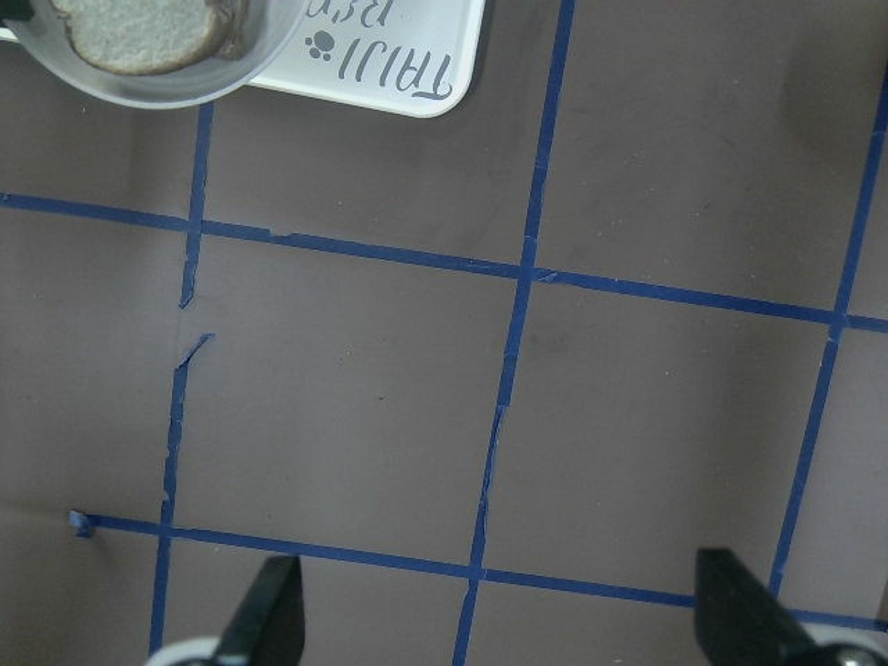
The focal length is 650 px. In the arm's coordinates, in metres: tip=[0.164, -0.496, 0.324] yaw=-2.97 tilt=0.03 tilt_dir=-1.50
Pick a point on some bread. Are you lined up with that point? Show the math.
Bread: at (121, 35)
Spot straight below the gripper: (462, 375)
Gap right in the picture ~ -0.178 m
Gap up in the picture ~ 0.203 m
Picture right, in the arm's axes = (cos(yaw), sin(yaw)) = (cos(-2.97), sin(-2.97)) = (-0.985, -0.171)
Picture up, in the arm's axes = (-sin(yaw), cos(yaw)) = (0.171, -0.985)
Move = gap right * picture right + gap up * picture up = -0.178 * (-0.985, -0.171) + 0.203 * (0.171, -0.985) = (0.210, -0.170) m
Target = tip + move = (0.164, -0.496) + (0.210, -0.170) = (0.374, -0.666) m
Distance to move = sqrt(0.210**2 + (-0.170)**2) = 0.270 m
Lined up (within 0.02 m)? 0.270 >= 0.02, so no
